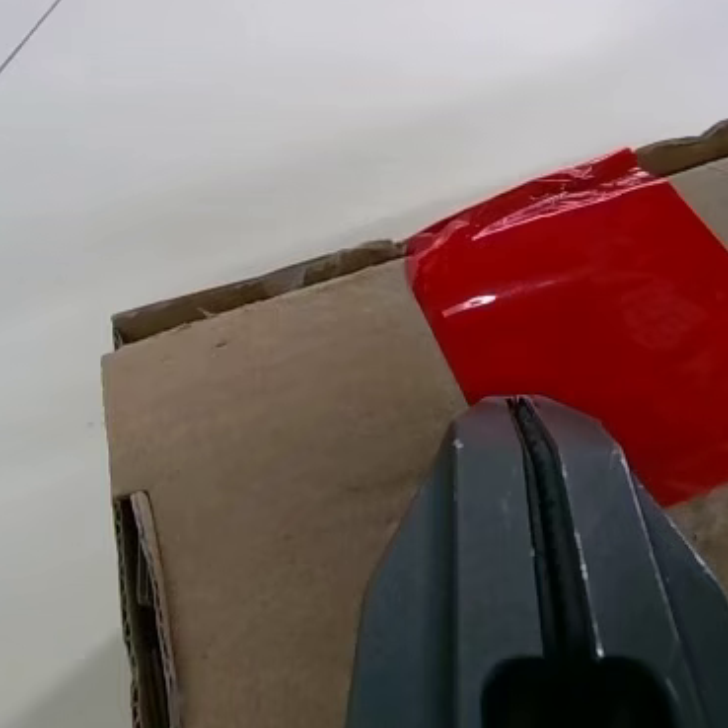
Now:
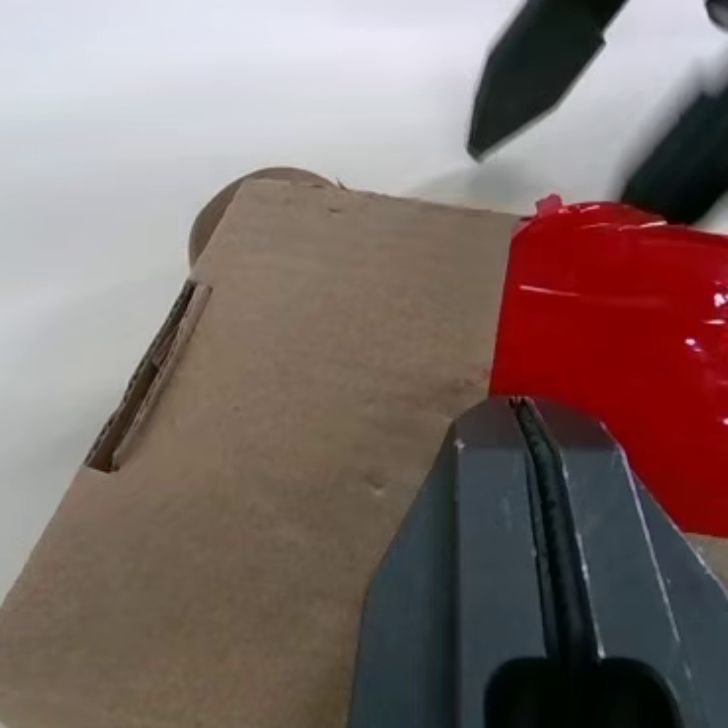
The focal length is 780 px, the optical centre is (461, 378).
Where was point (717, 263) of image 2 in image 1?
moved
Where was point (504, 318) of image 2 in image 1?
moved
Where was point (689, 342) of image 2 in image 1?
moved
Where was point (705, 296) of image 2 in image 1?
moved
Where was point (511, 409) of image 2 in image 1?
on the gripper
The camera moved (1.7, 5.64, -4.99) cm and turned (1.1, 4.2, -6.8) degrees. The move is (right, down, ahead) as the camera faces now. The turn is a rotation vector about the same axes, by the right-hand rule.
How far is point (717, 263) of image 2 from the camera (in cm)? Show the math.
Match in image 1: it moved, so can't triangulate
Depth by eye ≈ 12.4 cm
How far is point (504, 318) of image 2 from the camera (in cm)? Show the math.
Match in image 1: it moved, so can't triangulate
Depth by eye ≈ 11.9 cm
